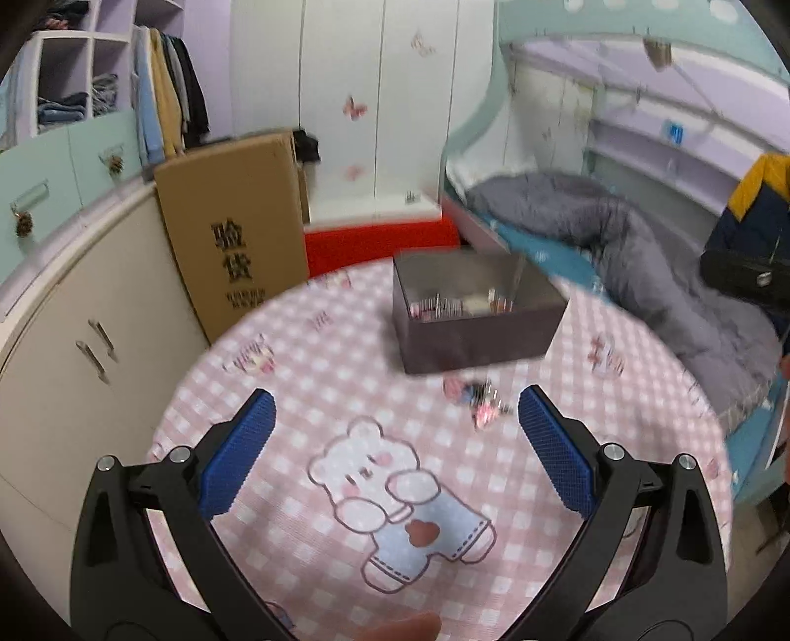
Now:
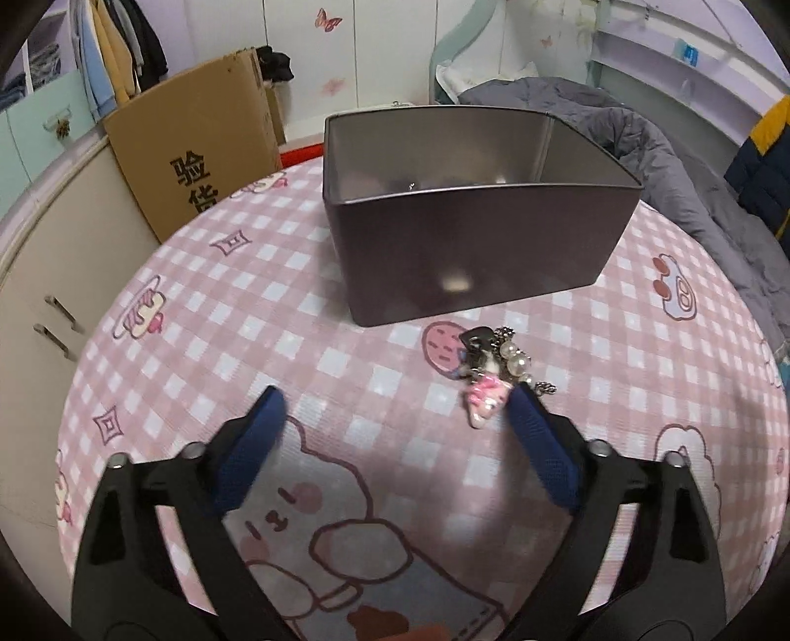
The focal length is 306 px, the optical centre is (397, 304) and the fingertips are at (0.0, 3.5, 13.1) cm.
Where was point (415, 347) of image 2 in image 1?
[439, 388]
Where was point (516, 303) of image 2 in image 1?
[494, 365]
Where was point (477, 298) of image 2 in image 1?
[472, 363]
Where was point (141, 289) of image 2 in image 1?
[245, 340]
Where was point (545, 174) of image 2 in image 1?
[519, 291]
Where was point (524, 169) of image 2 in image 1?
[506, 286]
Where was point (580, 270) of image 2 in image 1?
[532, 349]
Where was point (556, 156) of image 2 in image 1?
[524, 282]
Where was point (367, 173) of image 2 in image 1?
[411, 289]
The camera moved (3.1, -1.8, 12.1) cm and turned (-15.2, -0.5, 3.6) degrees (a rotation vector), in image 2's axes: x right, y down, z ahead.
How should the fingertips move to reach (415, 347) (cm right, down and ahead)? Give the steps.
Same point in image 1: (439, 388)
Lens distortion: too large to triangulate
Depth: about 13.2 cm
Right of the camera = (x - centre x) * depth / focal length = (415 - 397) * 13.2 / 306 = 0.8 cm
Down from the camera = (y - centre y) * depth / focal length = (347 - 304) * 13.2 / 306 = 1.9 cm
Offset = (right, down, depth) - fingertips = (0.8, 1.9, 13.2) - (0.0, 3.5, 13.1) = (0.8, -1.6, 0.1) cm
If I closed now, would that point be between the fingertips? maybe
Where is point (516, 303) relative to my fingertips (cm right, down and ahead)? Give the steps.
Same point in image 1: (494, 365)
Lens distortion: too large to triangulate
Depth: about 14.5 cm
Right of the camera: about 6.0 cm
Down from the camera: about 0.0 cm
Offset = (right, down, depth) - fingertips = (6.0, 0.0, 14.5) - (0.0, 3.5, 13.1) = (6.0, -3.5, 1.4) cm
If I closed now, would that point be between the fingertips? no
